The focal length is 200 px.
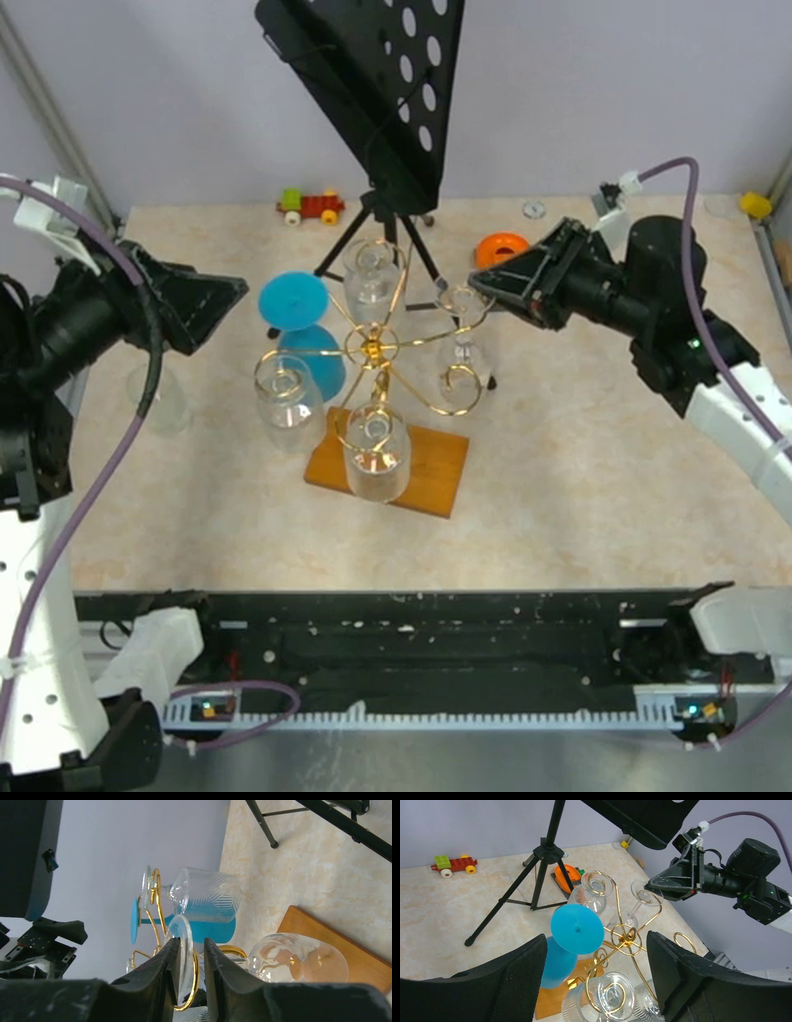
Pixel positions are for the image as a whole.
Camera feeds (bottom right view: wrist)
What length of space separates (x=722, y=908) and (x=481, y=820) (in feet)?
3.13

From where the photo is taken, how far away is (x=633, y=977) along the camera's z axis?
0.66 metres

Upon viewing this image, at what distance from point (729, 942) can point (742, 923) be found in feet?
0.34

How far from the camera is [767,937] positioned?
758mm

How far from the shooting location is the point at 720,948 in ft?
2.99

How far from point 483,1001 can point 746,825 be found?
920 mm

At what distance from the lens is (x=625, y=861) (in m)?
1.01

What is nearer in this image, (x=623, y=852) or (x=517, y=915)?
(x=517, y=915)

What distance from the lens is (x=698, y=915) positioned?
944 mm

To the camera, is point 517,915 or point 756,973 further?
point 756,973

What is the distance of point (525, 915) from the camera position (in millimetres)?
632

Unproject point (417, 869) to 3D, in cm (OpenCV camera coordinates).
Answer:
(-53.2, -12.0, 57.7)

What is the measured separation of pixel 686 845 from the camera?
1.359ft

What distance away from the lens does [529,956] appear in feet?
0.35

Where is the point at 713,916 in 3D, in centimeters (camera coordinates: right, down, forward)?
(51.5, 2.6, 89.2)

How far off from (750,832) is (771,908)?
485 mm

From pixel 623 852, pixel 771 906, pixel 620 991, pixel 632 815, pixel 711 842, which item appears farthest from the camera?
pixel 623 852
